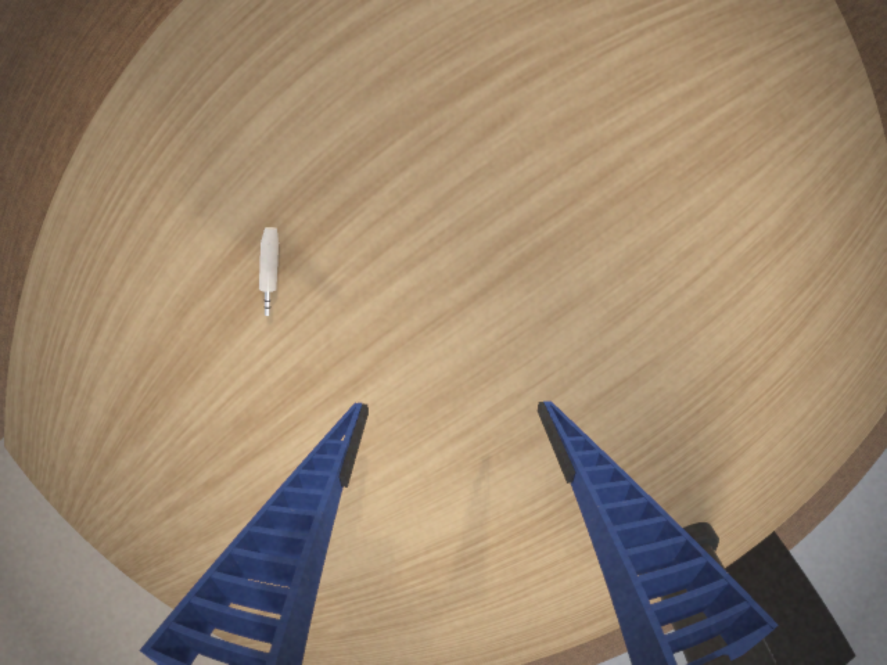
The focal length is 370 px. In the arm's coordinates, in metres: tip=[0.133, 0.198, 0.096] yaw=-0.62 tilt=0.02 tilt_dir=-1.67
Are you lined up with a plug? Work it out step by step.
Plug: at (269, 265)
Spot straight below the gripper: (448, 343)
Offset right in the picture: about -0.085 m
Offset up in the picture: about 0.044 m
Picture right, in the arm's axes = (cos(yaw), sin(yaw)) = (cos(-0.62), sin(-0.62)) = (0.814, -0.581)
Picture up, in the arm's axes = (-sin(yaw), cos(yaw)) = (0.581, 0.814)
Move = offset right * picture right + offset up * picture up = -0.085 * (0.814, -0.581) + 0.044 * (0.581, 0.814) = (-0.044, 0.085) m
Target = tip + move = (0.133, 0.198) + (-0.044, 0.085) = (0.089, 0.283) m
Length of the move = sqrt((-0.044)^2 + 0.085^2) = 0.096 m
Lined up (within 0.02 m)? 0.096 >= 0.02, so no
